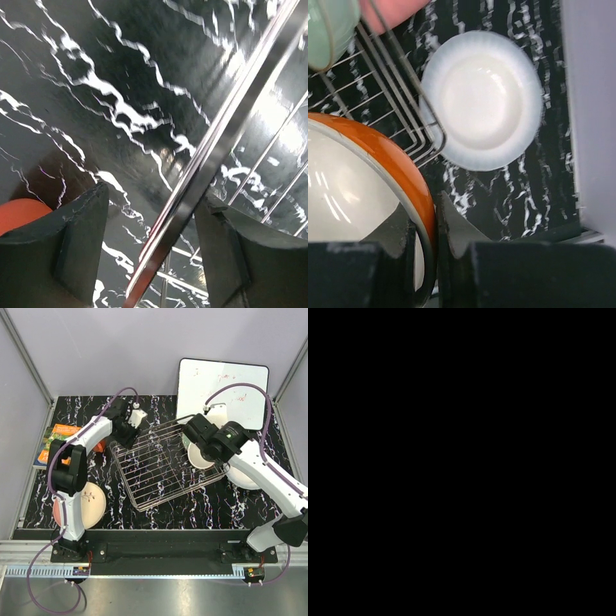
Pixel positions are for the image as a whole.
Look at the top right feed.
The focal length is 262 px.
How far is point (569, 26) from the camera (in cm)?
48.7
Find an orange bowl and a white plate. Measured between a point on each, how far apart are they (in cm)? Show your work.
Orange bowl: pixel (309, 180), depth ≈ 16.0 cm
White plate: pixel (482, 100), depth ≈ 42.9 cm
Offset in the image plane ≈ 19.5 cm
Depth offset = 42.9 − 16.0 = 26.9 cm
Distance = √(offset in the image plane² + depth offset²) = √(19.5² + 26.9²) = 33.2 cm
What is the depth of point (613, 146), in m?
0.49
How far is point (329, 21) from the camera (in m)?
0.23
